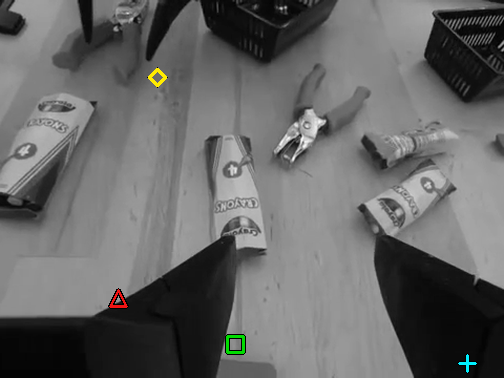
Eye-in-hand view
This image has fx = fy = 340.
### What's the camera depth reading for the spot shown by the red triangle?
From the lens, the spot shown by the red triangle is about 21.5 cm away.

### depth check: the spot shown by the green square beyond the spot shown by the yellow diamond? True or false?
False.

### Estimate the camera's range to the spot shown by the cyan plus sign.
The distance from the camera to the spot shown by the cyan plus sign is 6.1 cm.

